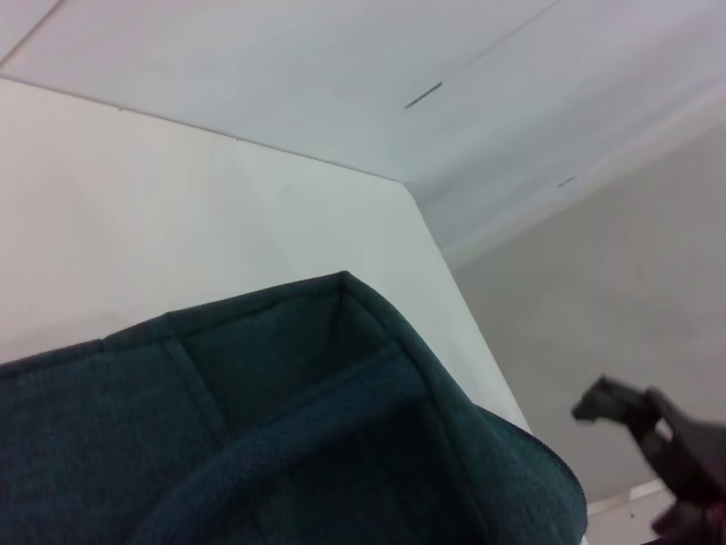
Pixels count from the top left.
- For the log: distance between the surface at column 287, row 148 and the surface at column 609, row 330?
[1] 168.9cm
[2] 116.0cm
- 2
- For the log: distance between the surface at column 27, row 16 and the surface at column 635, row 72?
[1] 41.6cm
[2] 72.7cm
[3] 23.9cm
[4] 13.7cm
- 2
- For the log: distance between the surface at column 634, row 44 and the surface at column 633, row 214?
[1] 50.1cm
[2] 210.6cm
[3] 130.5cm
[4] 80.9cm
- 4
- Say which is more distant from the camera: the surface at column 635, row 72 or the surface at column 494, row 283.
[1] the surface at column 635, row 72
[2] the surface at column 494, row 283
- 2
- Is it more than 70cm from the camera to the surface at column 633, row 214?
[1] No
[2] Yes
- 2
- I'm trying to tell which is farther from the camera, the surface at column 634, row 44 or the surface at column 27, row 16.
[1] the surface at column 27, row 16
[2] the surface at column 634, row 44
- 2
